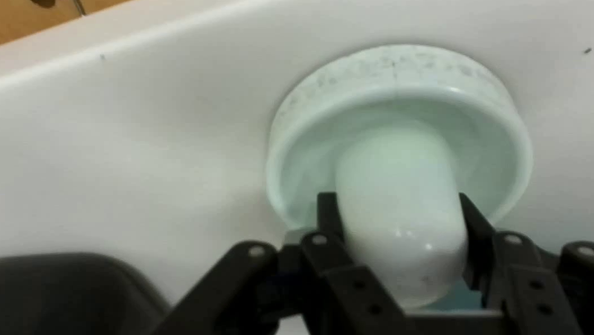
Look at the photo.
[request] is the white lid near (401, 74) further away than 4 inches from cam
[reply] yes
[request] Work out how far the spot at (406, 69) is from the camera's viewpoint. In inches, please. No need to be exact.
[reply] It's about 5 inches away.
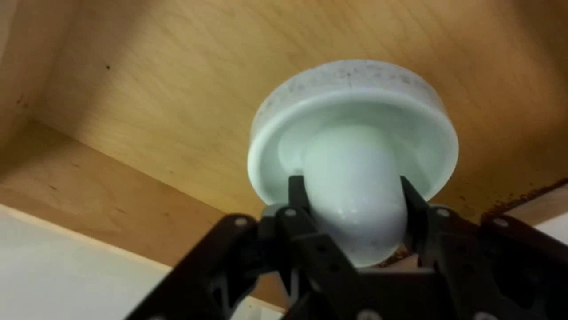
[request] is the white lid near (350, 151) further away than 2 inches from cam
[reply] yes
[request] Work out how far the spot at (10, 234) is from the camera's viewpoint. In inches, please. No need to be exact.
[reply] It's about 13 inches away.
